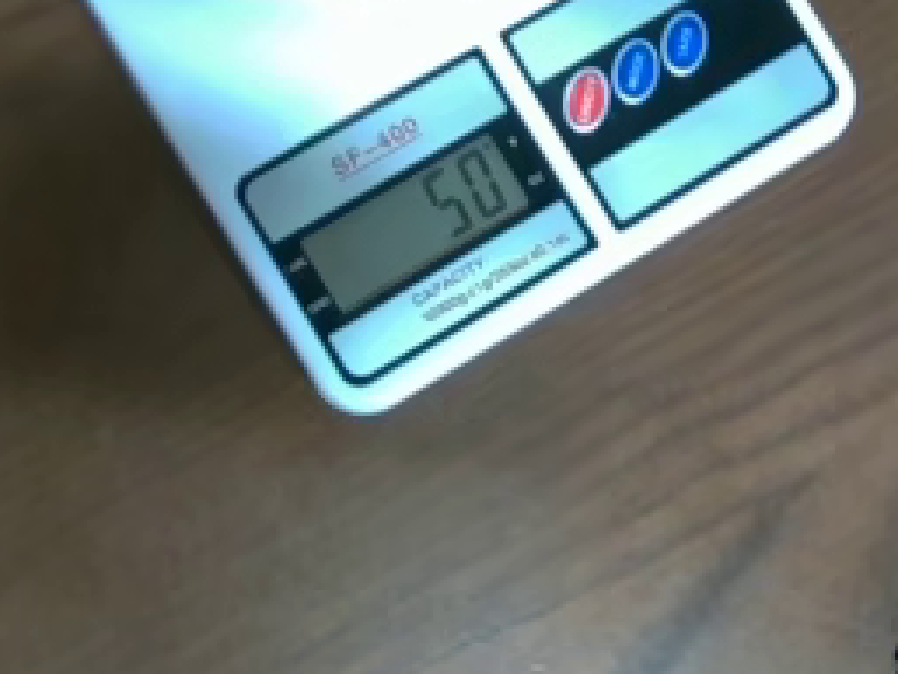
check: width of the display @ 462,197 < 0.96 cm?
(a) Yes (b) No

b

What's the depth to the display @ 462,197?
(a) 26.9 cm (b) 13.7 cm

a

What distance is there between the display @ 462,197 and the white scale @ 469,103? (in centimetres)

2.3 cm

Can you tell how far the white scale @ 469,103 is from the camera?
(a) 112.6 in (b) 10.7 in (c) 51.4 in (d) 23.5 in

b

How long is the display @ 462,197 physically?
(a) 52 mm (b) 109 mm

a

